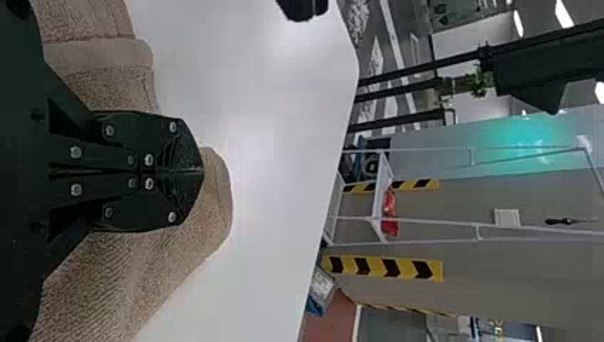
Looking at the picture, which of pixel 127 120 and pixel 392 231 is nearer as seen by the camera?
pixel 127 120

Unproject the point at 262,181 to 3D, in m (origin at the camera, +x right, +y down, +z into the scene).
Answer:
(-0.051, 0.014, 0.359)

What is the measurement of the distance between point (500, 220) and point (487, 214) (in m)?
0.080

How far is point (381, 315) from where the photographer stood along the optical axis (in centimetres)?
339.0

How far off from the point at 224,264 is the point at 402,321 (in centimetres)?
450.7

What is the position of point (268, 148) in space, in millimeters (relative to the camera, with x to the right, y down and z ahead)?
(-46, -25, 374)

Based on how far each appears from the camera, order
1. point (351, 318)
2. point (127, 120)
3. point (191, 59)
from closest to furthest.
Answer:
point (127, 120), point (191, 59), point (351, 318)

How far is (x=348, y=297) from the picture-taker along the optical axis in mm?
2627

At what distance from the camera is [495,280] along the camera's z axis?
66.56 inches

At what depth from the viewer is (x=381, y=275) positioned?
6.488 feet

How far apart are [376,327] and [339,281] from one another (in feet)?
4.488

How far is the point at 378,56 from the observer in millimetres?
3976

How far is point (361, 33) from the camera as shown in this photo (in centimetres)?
342.9

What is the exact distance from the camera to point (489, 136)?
2192 millimetres

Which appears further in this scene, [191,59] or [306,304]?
[306,304]

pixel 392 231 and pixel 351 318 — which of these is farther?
pixel 351 318

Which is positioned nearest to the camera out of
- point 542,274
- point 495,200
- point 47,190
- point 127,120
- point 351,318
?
point 47,190

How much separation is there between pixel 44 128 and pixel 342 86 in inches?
20.92

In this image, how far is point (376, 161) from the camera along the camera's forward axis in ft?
8.317

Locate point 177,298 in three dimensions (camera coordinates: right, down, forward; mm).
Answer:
(-104, 103, 246)

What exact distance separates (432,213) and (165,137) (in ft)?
6.901

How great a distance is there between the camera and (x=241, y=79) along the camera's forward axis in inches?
13.54
